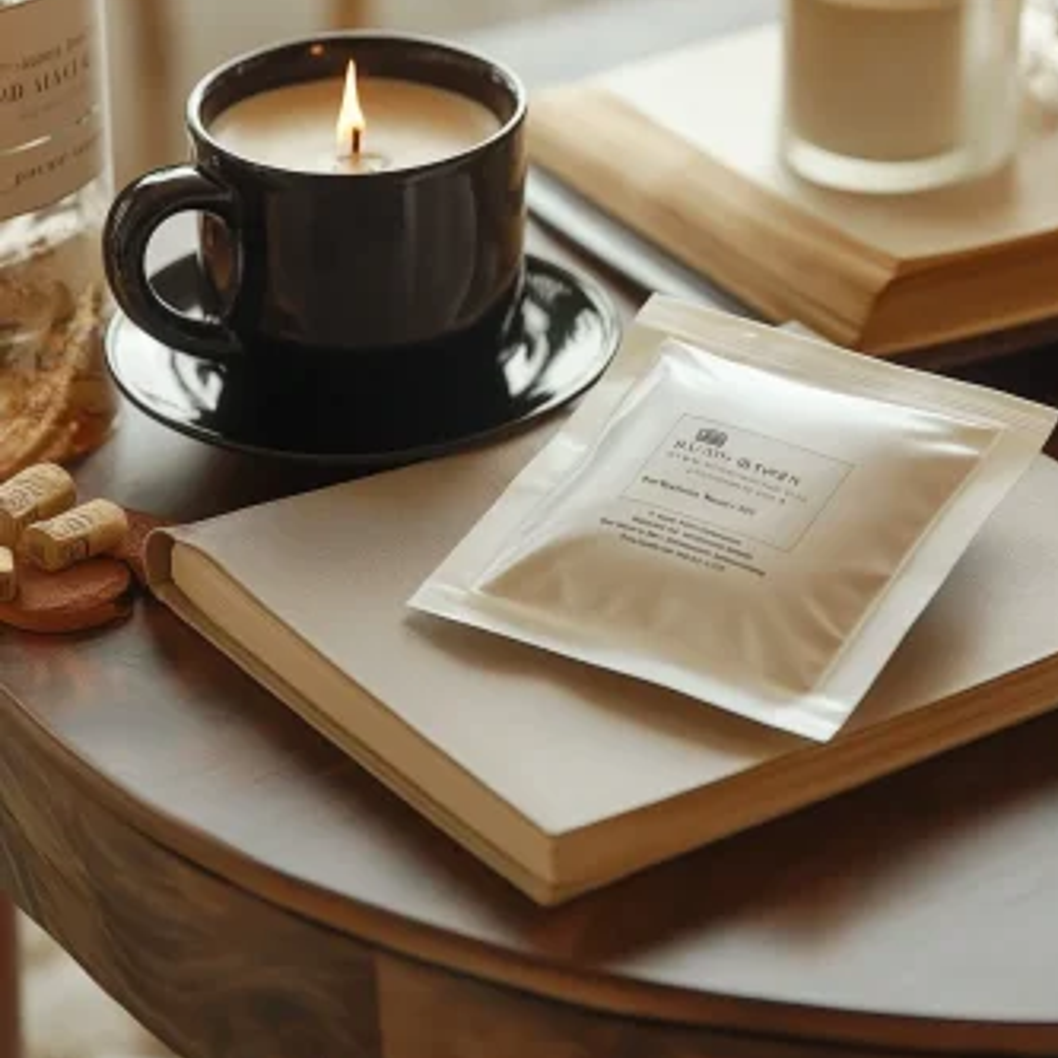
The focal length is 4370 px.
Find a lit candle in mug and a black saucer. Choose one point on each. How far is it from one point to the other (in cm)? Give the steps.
Lit candle in mug: pixel (357, 125), depth ≈ 121.1 cm
Black saucer: pixel (376, 411), depth ≈ 120.3 cm
Difference in the image plane ≈ 7.9 cm
Depth difference = 121.1 - 120.3 = 0.8 cm
Total distance = sqrt(difference in the image plane^2 + depth difference^2) = sqrt(7.9^2 + 0.8^2) = 7.9 cm
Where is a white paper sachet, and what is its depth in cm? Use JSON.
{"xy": [741, 519], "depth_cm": 112.8}
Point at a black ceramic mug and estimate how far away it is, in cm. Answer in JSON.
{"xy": [335, 223], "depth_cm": 117.3}
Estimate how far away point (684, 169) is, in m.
1.34
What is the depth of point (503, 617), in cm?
110.6
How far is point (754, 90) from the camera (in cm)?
138.5
